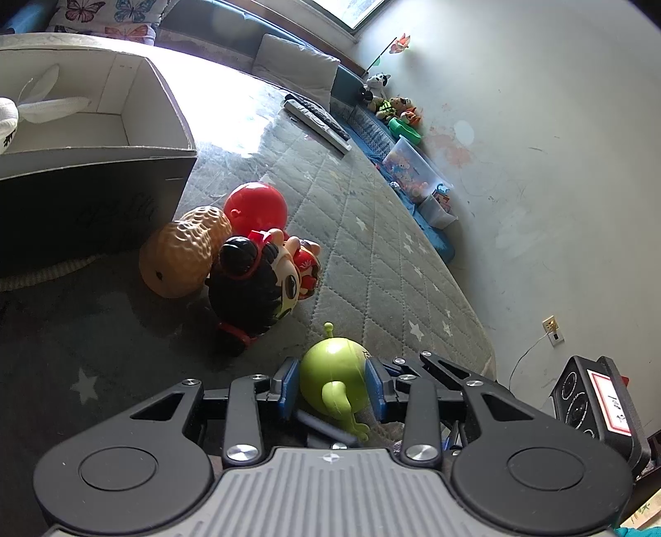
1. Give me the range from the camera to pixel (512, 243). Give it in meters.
1.670 meters
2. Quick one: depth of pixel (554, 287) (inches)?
59.3 inches
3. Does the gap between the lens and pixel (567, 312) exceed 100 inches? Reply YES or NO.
NO
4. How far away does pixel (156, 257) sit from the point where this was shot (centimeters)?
14.2 centimeters
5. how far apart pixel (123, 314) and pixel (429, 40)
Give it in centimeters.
277.7 centimeters
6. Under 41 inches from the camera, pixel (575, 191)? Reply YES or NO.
NO
